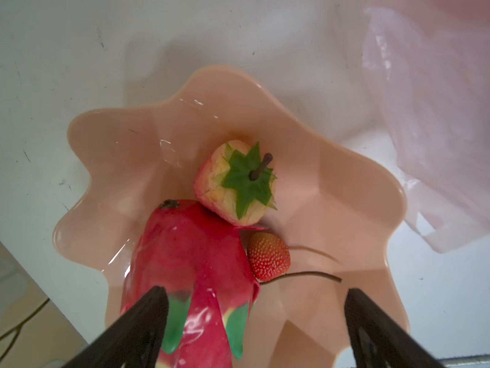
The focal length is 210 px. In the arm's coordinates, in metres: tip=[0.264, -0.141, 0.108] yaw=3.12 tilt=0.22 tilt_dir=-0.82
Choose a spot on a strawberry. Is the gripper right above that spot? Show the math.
Strawberry: pixel (268, 256)
Spot straight below the gripper: (272, 210)
Offset right in the picture ≈ -0.001 m
Offset up in the picture ≈ -0.027 m
Picture right, in the arm's axes = (cos(yaw), sin(yaw)) = (cos(3.12), sin(3.12)) = (-1.000, 0.022)
Picture up, in the arm's axes = (-sin(yaw), cos(yaw)) = (-0.022, -1.000)
Move = offset right * picture right + offset up * picture up = -0.001 * (-1.000, 0.022) + (-0.027) * (-0.022, -1.000) = (0.002, 0.027) m
New position = tip + move = (0.264, -0.141) + (0.002, 0.027) = (0.266, -0.114) m
Length of the move = sqrt(0.002^2 + 0.027^2) = 0.027 m
Lined up (within 0.02 m)? 0.027 >= 0.02, so no
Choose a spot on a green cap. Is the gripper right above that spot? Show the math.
Green cap: pixel (237, 181)
Spot straight below the gripper: (272, 210)
Offset right in the picture ≈ -0.017 m
Offset up in the picture ≈ 0.042 m
Picture right, in the arm's axes = (cos(yaw), sin(yaw)) = (cos(3.12), sin(3.12)) = (-1.000, 0.022)
Picture up, in the arm's axes = (-sin(yaw), cos(yaw)) = (-0.022, -1.000)
Move = offset right * picture right + offset up * picture up = -0.017 * (-1.000, 0.022) + 0.042 * (-0.022, -1.000) = (0.016, -0.042) m
New position = tip + move = (0.264, -0.141) + (0.016, -0.042) = (0.280, -0.183) m
Length of the move = sqrt(0.016^2 + (-0.042)^2) = 0.045 m
Lined up (within 0.02 m)? 0.045 >= 0.02, so no
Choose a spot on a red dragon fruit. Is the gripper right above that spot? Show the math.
Red dragon fruit: pixel (192, 255)
Spot straight below the gripper: (272, 210)
Offset right in the picture ≈ -0.042 m
Offset up in the picture ≈ 0.001 m
Picture right, in the arm's axes = (cos(yaw), sin(yaw)) = (cos(3.12), sin(3.12)) = (-1.000, 0.022)
Picture up, in the arm's axes = (-sin(yaw), cos(yaw)) = (-0.022, -1.000)
Move = offset right * picture right + offset up * picture up = -0.042 * (-1.000, 0.022) + 0.001 * (-0.022, -1.000) = (0.042, -0.002) m
New position = tip + move = (0.264, -0.141) + (0.042, -0.002) = (0.306, -0.143) m
Length of the move = sqrt(0.042^2 + (-0.002)^2) = 0.042 m
Lined up (within 0.02 m)? 0.042 >= 0.02, so no
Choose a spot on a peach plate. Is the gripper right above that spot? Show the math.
Peach plate: pixel (329, 197)
Spot straight below the gripper: (272, 210)
Offset right in the picture ≈ 0.042 m
Offset up in the picture ≈ 0.023 m
Picture right, in the arm's axes = (cos(yaw), sin(yaw)) = (cos(3.12), sin(3.12)) = (-1.000, 0.022)
Picture up, in the arm's axes = (-sin(yaw), cos(yaw)) = (-0.022, -1.000)
Move = offset right * picture right + offset up * picture up = 0.042 * (-1.000, 0.022) + 0.023 * (-0.022, -1.000) = (-0.043, -0.022) m
New position = tip + move = (0.264, -0.141) + (-0.043, -0.022) = (0.221, -0.163) m
Length of the move = sqrt((-0.043)^2 + (-0.022)^2) = 0.048 m
Lined up (within 0.02 m)? 0.048 >= 0.02, so no
